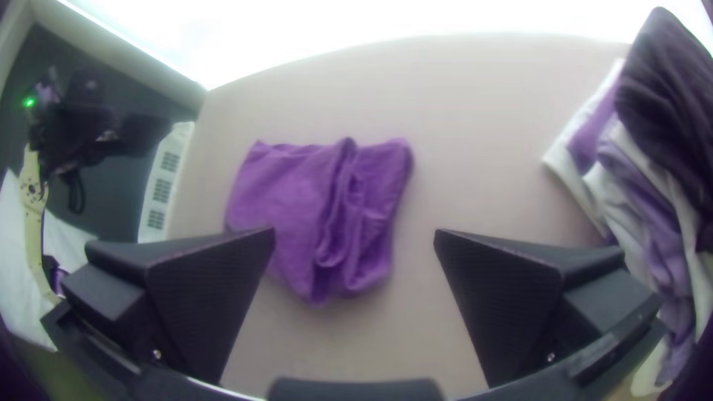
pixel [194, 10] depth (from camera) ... 50.4 centimeters
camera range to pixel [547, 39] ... 25.0 centimeters
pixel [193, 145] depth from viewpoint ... 66.3 centimeters
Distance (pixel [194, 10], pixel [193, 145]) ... 41.4 centimeters
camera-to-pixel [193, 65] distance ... 81.9 centimeters
